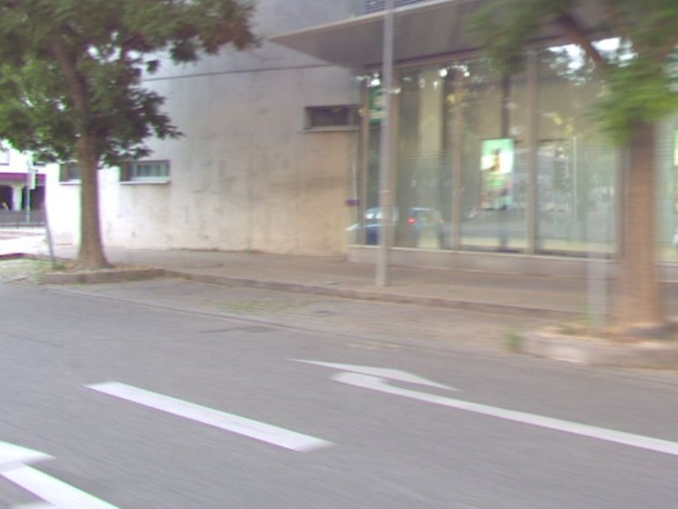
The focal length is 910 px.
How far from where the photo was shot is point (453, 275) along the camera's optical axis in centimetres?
1600

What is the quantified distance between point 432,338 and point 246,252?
1238cm

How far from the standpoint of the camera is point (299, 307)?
13.6 m

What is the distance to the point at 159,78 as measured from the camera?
945 inches

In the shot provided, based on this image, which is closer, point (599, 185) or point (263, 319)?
point (263, 319)

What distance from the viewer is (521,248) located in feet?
51.4

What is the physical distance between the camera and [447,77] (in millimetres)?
17309

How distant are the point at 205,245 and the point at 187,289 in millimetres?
5716

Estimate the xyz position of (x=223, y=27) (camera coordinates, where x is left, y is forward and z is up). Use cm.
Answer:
(205, 1729, 402)

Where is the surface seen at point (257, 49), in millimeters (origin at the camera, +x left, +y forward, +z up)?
(1622, 19535, 4126)

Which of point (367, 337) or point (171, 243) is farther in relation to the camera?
point (171, 243)

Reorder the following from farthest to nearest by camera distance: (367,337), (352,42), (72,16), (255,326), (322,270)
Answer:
(322,270) > (352,42) > (72,16) > (255,326) > (367,337)

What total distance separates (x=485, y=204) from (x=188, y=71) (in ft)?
32.8

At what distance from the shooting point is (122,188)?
82.6ft

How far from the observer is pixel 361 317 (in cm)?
1236

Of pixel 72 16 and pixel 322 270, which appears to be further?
pixel 322 270

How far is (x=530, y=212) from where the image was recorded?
1502 centimetres

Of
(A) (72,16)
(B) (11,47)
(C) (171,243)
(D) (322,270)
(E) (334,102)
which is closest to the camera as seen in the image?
(A) (72,16)

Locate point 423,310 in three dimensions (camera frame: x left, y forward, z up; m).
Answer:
(-1.17, 12.71, -0.75)

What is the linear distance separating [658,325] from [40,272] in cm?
1618

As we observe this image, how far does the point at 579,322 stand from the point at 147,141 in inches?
528

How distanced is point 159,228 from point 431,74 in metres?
9.38

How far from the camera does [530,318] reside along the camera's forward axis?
441 inches
